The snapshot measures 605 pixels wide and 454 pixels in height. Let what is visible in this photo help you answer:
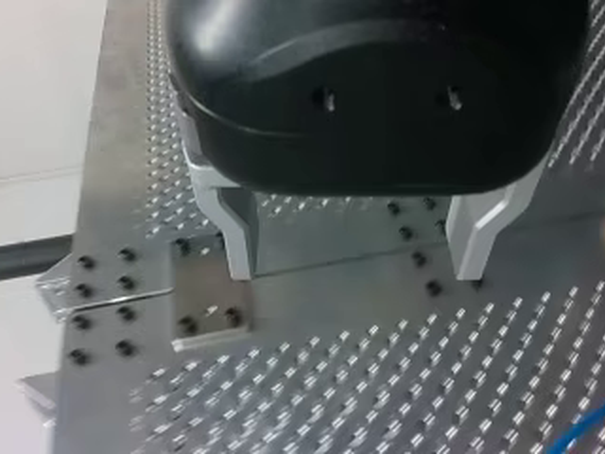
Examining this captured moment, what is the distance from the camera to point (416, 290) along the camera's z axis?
0.397 m

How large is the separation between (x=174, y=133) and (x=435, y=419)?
14.85 inches

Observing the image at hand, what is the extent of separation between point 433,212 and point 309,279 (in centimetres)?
12.1

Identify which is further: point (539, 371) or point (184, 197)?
point (184, 197)

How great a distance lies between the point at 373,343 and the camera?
366 mm

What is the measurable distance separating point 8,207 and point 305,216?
145.3 centimetres

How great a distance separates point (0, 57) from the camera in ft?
4.907

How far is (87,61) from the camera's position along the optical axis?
1.527 meters

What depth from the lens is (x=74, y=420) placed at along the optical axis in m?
0.339

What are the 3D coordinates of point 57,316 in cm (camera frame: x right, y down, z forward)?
(-19.9, 7.3, 47.1)

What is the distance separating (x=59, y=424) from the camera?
0.338 meters

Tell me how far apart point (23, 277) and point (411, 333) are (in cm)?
33.9

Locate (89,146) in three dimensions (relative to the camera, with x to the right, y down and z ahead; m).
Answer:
(-0.205, -0.077, 0.561)

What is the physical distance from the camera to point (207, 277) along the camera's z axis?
0.413 meters

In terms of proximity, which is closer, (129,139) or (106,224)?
(106,224)

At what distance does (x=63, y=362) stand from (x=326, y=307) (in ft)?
0.572

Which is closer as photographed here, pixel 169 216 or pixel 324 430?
pixel 324 430

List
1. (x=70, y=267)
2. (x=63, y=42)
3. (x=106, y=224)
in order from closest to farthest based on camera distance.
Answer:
1. (x=70, y=267)
2. (x=106, y=224)
3. (x=63, y=42)

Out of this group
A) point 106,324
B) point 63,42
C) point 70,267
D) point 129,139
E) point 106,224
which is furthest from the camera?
point 63,42

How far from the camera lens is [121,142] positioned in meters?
0.563

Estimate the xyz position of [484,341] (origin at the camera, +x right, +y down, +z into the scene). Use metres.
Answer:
(0.116, 0.073, 0.361)

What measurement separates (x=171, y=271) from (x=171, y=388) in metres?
0.097

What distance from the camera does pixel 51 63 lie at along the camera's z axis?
4.996 ft
